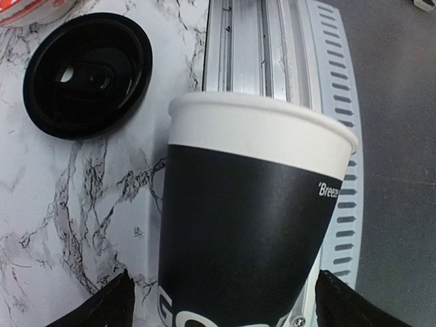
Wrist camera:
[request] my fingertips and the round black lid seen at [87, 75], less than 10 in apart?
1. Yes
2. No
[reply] 1. Yes
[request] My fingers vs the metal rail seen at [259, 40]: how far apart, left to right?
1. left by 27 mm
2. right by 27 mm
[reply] 2. right by 27 mm
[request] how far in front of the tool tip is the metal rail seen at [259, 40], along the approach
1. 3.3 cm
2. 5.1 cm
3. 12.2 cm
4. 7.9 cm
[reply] 3. 12.2 cm
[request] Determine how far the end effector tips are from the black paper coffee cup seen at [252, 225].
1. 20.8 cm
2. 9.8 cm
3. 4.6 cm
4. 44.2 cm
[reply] 3. 4.6 cm
